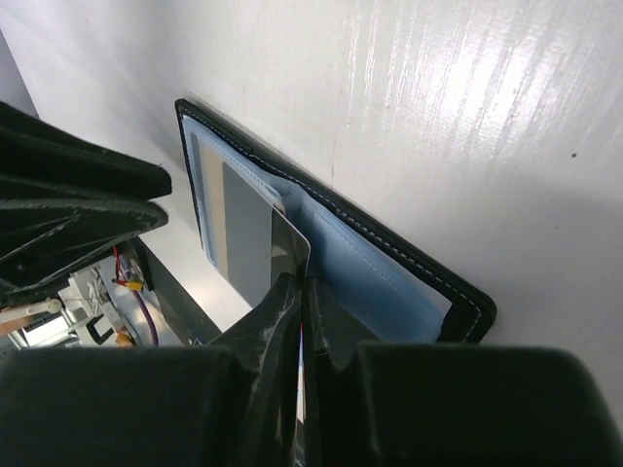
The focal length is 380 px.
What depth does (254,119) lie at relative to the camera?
0.147 metres

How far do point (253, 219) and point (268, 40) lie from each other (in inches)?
2.78

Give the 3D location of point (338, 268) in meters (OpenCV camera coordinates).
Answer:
(0.010, 0.013, 0.137)

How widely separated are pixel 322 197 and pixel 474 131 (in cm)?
5.6

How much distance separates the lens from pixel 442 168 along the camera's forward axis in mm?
95

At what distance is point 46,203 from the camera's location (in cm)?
16.2

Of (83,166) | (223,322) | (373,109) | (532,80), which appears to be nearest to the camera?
(532,80)

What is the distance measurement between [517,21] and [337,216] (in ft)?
0.241

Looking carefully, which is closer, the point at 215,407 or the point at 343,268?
the point at 215,407

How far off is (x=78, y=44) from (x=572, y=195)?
316 mm

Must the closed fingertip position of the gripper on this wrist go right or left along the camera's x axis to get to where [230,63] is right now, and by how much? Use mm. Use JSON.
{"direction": "left", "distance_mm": 27}

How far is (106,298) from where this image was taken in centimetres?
93.6

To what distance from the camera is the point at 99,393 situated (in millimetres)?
30

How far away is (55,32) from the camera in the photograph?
29.8 centimetres

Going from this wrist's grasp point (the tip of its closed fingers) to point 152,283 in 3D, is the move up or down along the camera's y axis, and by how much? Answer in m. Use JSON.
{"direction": "down", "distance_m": 0.043}

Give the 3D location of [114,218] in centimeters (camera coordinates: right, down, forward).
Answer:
(-9.1, -0.6, 17.9)

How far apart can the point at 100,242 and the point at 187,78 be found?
9.1 centimetres

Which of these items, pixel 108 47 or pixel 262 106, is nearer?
pixel 262 106

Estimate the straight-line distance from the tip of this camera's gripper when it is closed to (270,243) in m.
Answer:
0.023

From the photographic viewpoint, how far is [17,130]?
0.167 meters

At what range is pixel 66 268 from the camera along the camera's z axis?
188mm

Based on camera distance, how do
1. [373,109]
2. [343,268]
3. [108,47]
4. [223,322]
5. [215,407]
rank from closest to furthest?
[215,407], [373,109], [343,268], [108,47], [223,322]

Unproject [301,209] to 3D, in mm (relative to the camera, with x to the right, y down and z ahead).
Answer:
(-3, -8, 140)

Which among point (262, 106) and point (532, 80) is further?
point (262, 106)

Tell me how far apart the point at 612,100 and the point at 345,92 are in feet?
0.205

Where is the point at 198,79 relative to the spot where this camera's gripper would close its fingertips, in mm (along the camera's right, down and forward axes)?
(-46, -84, 16)

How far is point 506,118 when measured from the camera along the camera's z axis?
7.9cm
